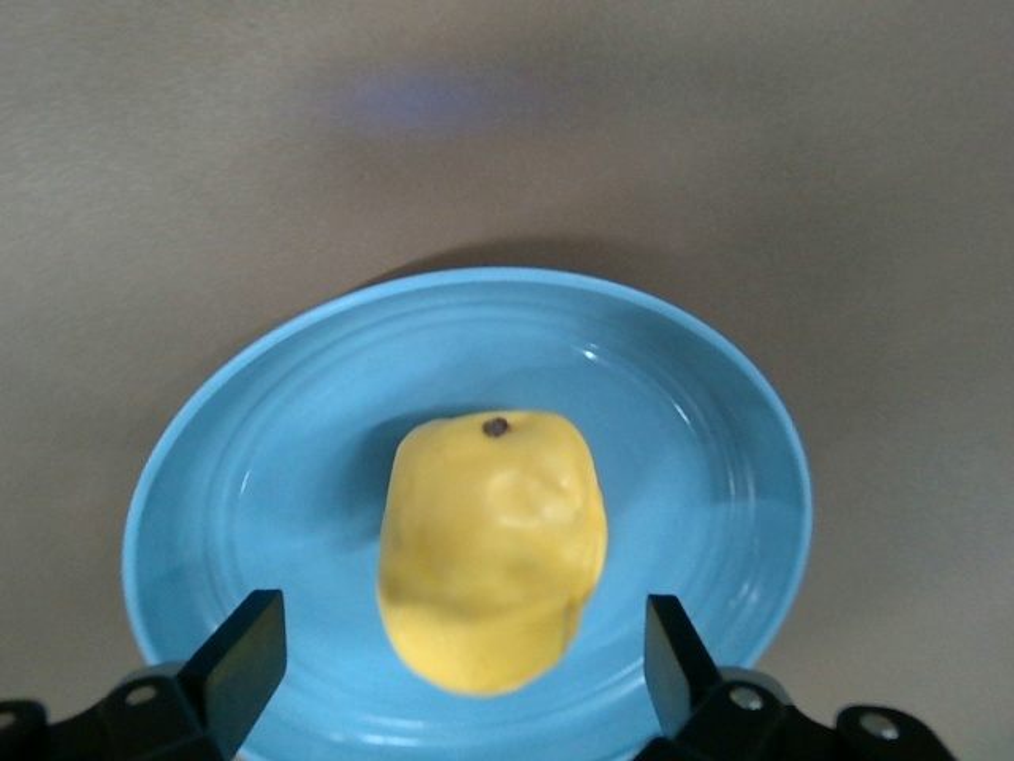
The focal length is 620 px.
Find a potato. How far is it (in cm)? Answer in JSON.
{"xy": [493, 549], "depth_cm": 14.1}
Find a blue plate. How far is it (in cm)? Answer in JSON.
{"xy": [697, 462], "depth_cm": 19.4}
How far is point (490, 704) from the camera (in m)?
0.227
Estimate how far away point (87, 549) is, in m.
0.187
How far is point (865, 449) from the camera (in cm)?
21.3
